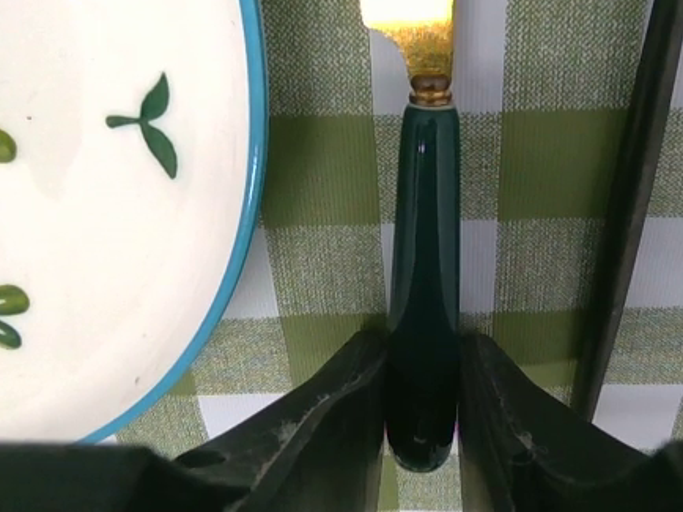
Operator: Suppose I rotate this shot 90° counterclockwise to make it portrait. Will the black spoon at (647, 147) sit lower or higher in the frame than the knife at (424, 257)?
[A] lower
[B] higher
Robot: [B]
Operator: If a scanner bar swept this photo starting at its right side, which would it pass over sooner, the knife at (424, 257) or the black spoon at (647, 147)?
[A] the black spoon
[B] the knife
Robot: [A]
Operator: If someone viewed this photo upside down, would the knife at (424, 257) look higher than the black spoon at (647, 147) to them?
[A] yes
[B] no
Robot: [A]
